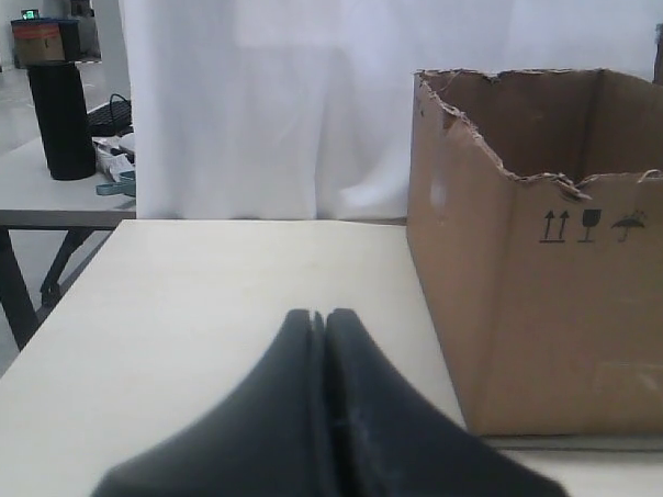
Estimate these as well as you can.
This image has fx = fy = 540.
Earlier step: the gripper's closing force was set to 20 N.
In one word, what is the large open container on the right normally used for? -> Storage
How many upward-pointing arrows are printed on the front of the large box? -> Two arrows
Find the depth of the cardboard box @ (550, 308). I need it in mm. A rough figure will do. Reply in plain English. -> The cardboard box @ (550, 308) sits about 337 mm away.
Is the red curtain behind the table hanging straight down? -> The curtain hangs down behind the table, but it is white, not red.
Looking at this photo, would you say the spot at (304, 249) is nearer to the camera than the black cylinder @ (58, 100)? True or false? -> true
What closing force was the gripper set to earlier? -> 20 N
